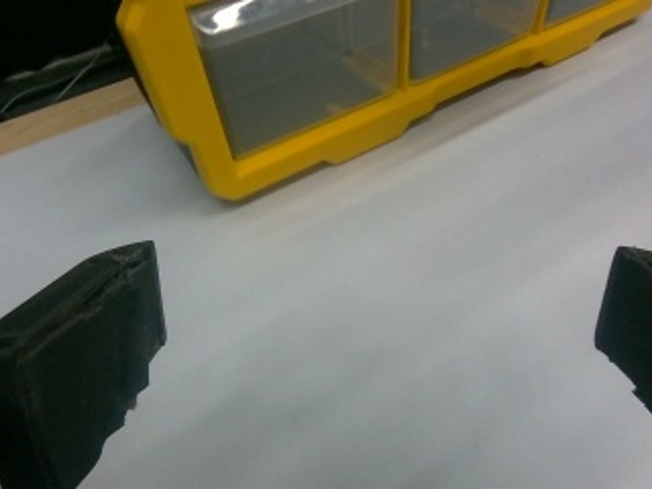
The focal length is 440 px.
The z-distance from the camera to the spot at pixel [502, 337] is 18.7 centimetres.
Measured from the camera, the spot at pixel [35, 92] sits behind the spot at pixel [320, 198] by 131.6 centimetres.
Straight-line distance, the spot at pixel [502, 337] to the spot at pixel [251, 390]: 10.8 centimetres.
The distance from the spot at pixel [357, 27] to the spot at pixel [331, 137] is 5.9 centimetres.
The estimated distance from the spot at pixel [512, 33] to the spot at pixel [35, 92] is 176.5 centimetres.
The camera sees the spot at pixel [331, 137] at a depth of 25.3 centimetres.
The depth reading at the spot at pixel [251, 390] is 18.3 centimetres.
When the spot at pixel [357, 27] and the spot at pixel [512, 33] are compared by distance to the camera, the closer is the spot at pixel [357, 27].
